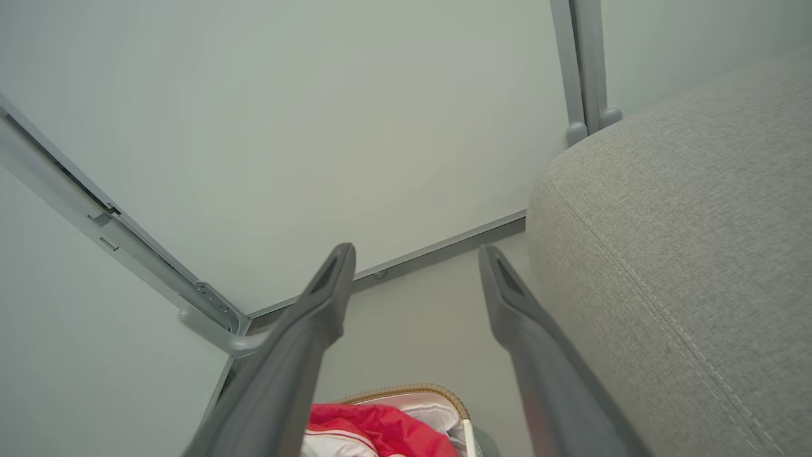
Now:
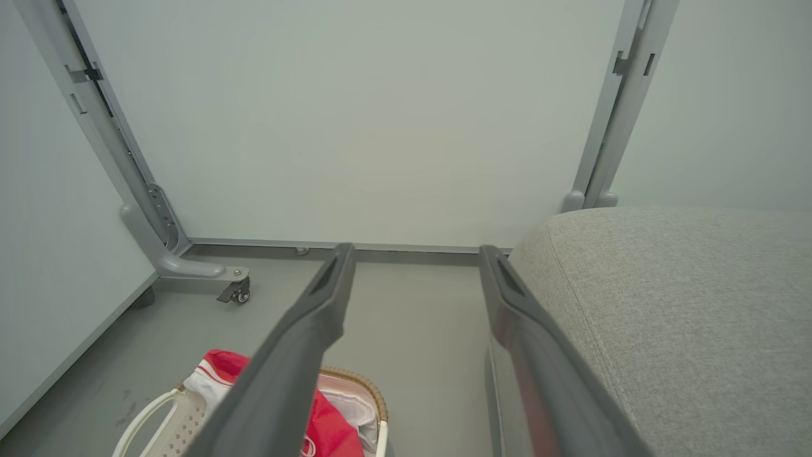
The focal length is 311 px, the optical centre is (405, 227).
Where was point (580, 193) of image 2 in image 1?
[579, 123]
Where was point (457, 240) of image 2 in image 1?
[481, 219]
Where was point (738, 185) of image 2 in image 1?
[742, 40]
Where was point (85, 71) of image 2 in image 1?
[104, 213]
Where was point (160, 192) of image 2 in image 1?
[206, 286]
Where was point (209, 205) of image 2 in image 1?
[250, 280]
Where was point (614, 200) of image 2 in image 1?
[618, 115]
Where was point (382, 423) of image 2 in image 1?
[464, 421]
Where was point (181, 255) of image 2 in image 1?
[246, 333]
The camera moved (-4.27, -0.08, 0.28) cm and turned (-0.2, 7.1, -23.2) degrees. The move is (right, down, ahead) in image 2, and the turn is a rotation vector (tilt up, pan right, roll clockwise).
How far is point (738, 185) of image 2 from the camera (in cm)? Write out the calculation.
Match in image 1: (742, 40)
Lens distortion: too large to triangulate
Estimated depth: about 62.1 cm
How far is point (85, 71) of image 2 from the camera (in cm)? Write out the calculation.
Match in image 1: (104, 213)
Lens distortion: too large to triangulate
Estimated depth: about 57.7 cm
